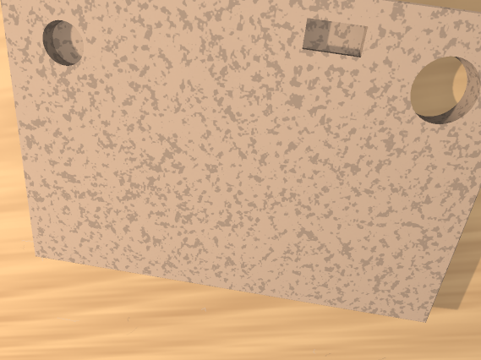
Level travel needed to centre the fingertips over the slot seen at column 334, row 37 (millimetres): 79 millimeters
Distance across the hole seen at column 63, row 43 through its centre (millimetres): 15 millimeters
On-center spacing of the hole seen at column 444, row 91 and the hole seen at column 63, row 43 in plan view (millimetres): 131 millimeters
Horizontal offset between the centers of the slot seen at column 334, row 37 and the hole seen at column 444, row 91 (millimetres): 41 millimeters
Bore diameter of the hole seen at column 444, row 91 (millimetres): 22 millimeters
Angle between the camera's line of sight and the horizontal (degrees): 67 degrees
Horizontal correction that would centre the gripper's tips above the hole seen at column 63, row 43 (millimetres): 95 millimeters
